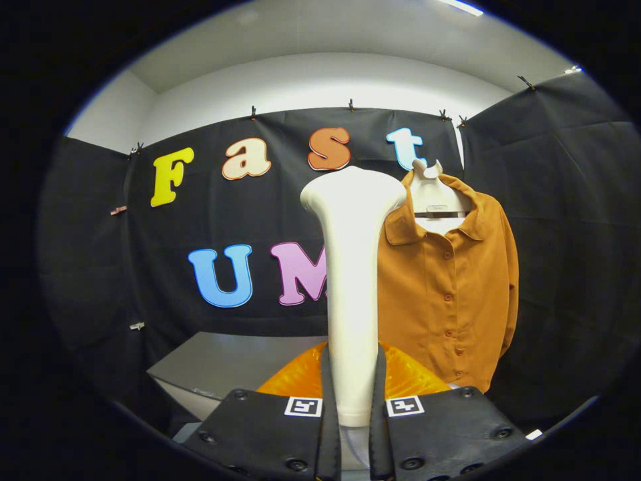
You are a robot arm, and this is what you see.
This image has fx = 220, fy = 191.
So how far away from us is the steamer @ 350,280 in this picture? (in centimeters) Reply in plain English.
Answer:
The steamer @ 350,280 lies at roughly 11.8 cm from the camera.
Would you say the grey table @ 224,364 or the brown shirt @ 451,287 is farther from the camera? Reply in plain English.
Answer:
In terms of distance to the camera, between the grey table @ 224,364 and the brown shirt @ 451,287 the larger belongs to the grey table.
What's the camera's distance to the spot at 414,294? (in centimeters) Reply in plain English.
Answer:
Measured from the camera, the spot at 414,294 is 37.0 cm away.
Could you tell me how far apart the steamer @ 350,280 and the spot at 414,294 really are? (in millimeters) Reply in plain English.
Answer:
The steamer @ 350,280 and the spot at 414,294 sit about 311 mm from each other.
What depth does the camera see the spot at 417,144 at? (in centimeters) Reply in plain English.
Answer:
In camera coordinates, the spot at 417,144 has a depth of 96.7 cm.
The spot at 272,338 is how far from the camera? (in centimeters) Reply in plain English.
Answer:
The camera is separated from the spot at 272,338 by 57.8 cm.
